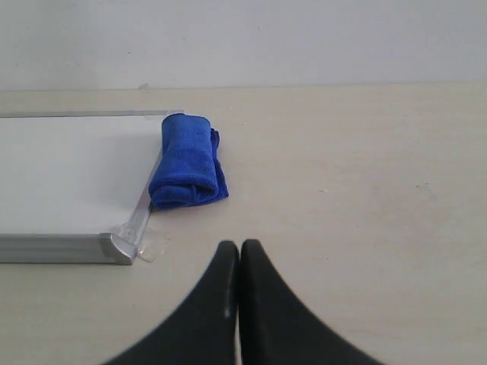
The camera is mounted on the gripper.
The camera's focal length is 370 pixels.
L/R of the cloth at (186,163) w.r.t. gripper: left
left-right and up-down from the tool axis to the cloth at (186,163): 2.2 inches left and 2.5 inches down
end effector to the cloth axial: 10.8 inches
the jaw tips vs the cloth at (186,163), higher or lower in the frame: lower
